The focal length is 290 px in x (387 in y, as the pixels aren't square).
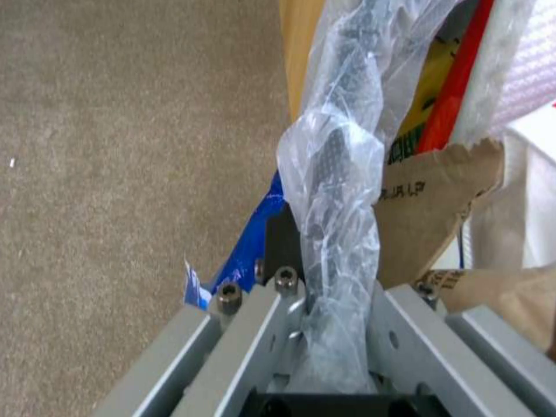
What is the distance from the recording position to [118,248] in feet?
1.394

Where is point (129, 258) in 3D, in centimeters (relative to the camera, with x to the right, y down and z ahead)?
(-22.2, 5.6, 42.3)

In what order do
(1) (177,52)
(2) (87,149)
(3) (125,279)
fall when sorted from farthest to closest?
1. (1) (177,52)
2. (2) (87,149)
3. (3) (125,279)

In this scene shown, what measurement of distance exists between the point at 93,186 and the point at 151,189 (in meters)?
0.089

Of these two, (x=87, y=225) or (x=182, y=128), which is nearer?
(x=87, y=225)

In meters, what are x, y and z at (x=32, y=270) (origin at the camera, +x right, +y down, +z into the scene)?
(-0.350, 0.067, 0.401)

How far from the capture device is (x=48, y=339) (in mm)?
379

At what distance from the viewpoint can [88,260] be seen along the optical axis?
0.415 meters

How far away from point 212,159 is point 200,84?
121mm

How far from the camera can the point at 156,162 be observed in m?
0.472

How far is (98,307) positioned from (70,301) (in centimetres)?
3.9

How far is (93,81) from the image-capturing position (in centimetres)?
50.1

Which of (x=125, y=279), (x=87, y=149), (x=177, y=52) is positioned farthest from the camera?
(x=177, y=52)

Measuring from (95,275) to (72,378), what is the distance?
0.338ft

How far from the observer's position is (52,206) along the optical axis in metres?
0.430

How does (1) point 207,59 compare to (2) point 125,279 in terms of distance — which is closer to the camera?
(2) point 125,279

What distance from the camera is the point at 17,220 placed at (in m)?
0.418

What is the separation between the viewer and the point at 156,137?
48.6 cm

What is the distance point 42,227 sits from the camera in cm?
42.0

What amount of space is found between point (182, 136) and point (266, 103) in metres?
0.159

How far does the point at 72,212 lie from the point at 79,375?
180 mm

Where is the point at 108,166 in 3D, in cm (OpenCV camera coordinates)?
(-27.5, -5.1, 46.0)

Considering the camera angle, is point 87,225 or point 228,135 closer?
point 87,225
